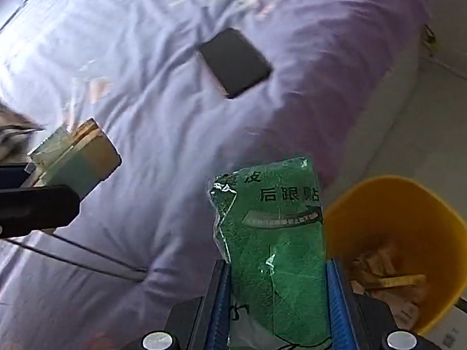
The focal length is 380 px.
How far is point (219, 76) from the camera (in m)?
0.543
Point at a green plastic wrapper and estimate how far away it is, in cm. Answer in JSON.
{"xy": [275, 249], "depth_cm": 12.4}
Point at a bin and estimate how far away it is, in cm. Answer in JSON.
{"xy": [451, 254], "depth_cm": 51.8}
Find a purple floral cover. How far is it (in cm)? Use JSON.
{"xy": [191, 12], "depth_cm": 67.2}
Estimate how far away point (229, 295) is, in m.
0.109
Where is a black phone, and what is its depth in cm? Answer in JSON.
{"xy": [234, 61], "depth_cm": 55.2}
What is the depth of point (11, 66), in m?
0.856
